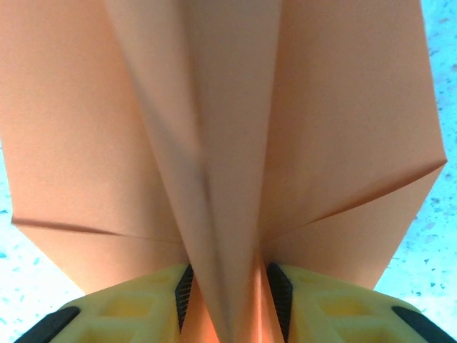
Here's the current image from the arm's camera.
1. how far the paper plane at (214, 128) from gripper fingers
A. 0.013 m
B. 0.052 m
C. 0.026 m
D. 0.007 m
B. 0.052 m
